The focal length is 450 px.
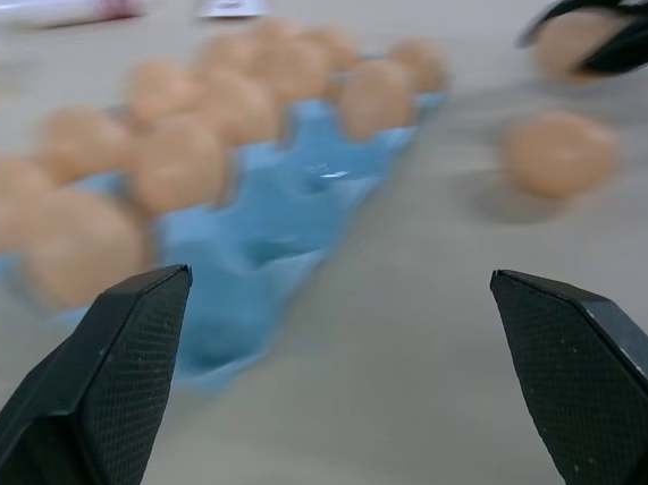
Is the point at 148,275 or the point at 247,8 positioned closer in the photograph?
the point at 148,275

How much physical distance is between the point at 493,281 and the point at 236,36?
218mm

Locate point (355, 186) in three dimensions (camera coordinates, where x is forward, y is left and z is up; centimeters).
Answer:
(17.5, -1.2, 2.2)

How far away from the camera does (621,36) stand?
0.240 m

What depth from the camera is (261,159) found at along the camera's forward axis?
184 mm

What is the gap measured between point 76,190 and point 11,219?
0.029 metres

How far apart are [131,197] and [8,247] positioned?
0.147 feet

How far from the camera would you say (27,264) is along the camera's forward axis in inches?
5.54

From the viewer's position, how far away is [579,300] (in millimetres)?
75

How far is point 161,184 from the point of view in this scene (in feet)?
0.545

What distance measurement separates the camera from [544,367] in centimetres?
8.1

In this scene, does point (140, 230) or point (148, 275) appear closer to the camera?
point (148, 275)

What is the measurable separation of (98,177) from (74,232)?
43mm

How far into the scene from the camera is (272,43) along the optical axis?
0.268 meters

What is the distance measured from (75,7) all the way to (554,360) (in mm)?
529

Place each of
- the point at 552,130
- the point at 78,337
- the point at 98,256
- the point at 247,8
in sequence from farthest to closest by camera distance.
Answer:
1. the point at 247,8
2. the point at 552,130
3. the point at 98,256
4. the point at 78,337

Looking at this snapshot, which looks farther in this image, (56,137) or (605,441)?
(56,137)

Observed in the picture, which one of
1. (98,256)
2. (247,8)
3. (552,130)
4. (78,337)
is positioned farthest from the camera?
(247,8)

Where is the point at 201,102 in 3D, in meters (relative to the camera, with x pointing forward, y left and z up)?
(0.202, 0.055, 0.063)

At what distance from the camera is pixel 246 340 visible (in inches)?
6.02

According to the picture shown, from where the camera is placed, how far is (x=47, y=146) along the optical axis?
181 mm

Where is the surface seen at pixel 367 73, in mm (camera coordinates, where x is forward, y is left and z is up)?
(225, -21, 84)

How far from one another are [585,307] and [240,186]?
135 mm
